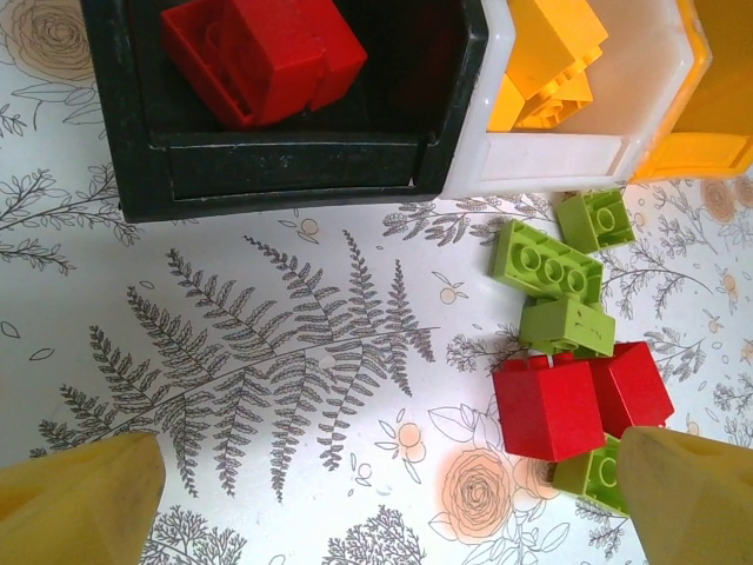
- the red lego at 550,418 span across: 4.3 centimeters
- measured depth of the flowery table cover: 18.7 centimeters
- the flowery table cover at 307,353 distance from the small white plastic bin at 597,147: 17.0 centimeters
